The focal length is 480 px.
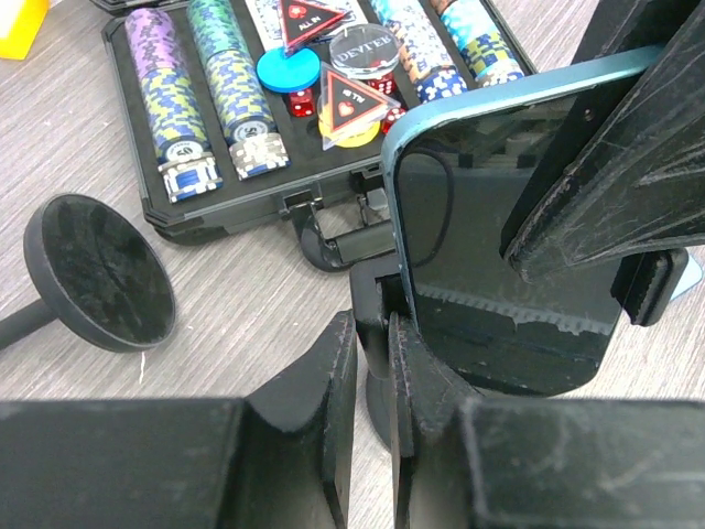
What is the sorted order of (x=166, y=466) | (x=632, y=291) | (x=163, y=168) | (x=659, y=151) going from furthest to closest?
(x=163, y=168), (x=632, y=291), (x=659, y=151), (x=166, y=466)

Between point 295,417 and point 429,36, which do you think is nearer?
point 295,417

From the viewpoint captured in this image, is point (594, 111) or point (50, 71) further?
point (50, 71)

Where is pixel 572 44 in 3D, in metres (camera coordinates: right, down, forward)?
(0.227, -0.227, 0.478)

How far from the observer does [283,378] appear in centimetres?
9.4

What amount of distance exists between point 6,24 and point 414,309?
1.675 ft

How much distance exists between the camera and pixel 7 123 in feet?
1.43

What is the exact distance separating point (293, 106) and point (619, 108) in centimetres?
31.8

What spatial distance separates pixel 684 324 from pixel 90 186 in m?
0.50

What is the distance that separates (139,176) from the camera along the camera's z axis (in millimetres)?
353

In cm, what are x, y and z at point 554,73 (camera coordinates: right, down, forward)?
(4.0, -3.7, 9.1)

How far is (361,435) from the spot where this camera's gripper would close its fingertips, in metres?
0.21

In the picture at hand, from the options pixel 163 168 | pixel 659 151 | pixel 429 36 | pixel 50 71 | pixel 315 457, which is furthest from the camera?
pixel 50 71

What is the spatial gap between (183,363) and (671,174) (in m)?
0.34

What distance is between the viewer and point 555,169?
10.5 centimetres

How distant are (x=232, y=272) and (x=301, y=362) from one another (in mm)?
292

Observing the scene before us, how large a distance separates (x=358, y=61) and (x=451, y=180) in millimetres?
312

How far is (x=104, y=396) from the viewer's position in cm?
34.7

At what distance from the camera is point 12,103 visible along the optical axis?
44.3 centimetres

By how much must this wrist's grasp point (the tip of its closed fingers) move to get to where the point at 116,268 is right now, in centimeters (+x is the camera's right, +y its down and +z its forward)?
(-16.3, -1.6, 17.6)

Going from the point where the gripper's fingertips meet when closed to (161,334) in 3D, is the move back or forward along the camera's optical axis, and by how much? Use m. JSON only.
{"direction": "forward", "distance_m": 0.184}

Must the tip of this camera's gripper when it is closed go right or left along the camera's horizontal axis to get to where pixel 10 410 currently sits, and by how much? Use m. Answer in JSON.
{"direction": "left", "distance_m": 0.030}

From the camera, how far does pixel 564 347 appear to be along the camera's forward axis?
0.16 metres

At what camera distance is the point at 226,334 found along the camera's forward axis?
36.4cm

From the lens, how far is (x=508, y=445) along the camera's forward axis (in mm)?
32

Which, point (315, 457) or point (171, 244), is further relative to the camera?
point (171, 244)

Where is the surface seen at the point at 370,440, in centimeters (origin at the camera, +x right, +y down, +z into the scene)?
(1.3, 12.4, 33.5)
